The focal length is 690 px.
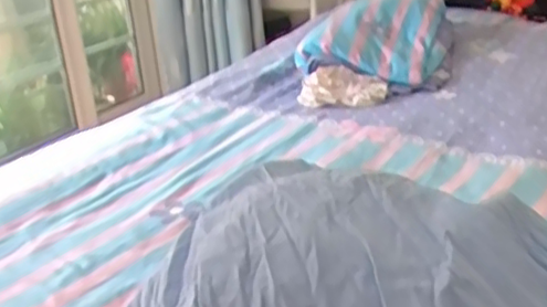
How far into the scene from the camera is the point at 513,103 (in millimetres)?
1114

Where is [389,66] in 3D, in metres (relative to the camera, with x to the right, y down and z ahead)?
(0.206, -0.154, 1.228)

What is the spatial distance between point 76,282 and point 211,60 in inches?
64.05

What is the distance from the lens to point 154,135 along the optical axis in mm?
1085

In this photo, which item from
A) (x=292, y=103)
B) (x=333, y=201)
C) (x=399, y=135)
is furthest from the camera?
(x=292, y=103)

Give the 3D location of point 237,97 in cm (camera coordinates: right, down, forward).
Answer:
(-6.5, -9.9, 122.1)

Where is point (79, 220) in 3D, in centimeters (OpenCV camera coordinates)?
(-24.5, 8.4, 86.8)

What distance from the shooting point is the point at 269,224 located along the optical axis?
0.411 m

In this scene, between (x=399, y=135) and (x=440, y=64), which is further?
(x=440, y=64)

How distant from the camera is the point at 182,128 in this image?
43.04 inches

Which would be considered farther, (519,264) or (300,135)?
(300,135)

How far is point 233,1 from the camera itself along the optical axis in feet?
7.201

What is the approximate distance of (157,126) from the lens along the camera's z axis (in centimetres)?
110.3

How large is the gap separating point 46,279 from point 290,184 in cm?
39.6

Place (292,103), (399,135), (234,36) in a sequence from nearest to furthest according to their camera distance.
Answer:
(399,135) < (292,103) < (234,36)

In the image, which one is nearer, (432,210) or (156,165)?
(432,210)

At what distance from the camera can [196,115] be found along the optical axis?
3.764ft

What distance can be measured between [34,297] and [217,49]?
1633 millimetres

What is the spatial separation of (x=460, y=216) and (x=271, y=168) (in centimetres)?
14.5

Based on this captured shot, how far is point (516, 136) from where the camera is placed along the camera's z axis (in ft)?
3.276

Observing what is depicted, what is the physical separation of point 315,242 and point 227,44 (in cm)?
190.7

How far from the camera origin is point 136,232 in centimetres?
81.6

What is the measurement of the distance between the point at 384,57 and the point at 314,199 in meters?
0.855
